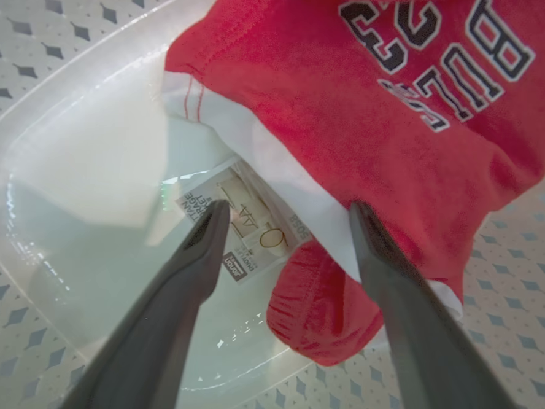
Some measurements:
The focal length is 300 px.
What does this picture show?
Two dark gripper fingers reach over a pale tub holding a red garment with white trim and dark, white-outlined lettering, with a printed label visible at the tub's bottom.
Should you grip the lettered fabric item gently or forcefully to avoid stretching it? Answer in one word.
Gently
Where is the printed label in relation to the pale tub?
The label is on the bottom of the tub.
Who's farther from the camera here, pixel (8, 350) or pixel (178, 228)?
pixel (178, 228)
